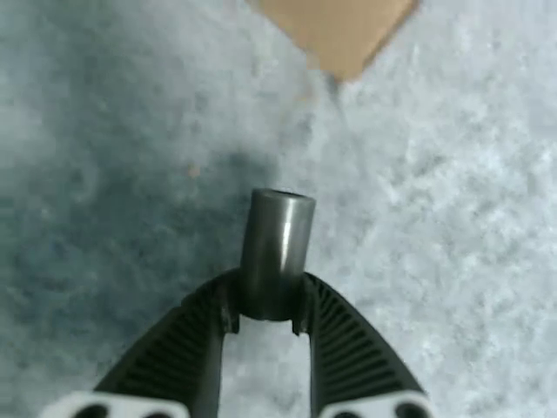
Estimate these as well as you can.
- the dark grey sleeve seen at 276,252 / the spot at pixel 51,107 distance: 0.089 m
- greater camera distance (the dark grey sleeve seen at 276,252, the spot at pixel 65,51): the spot at pixel 65,51
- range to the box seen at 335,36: 0.134 m
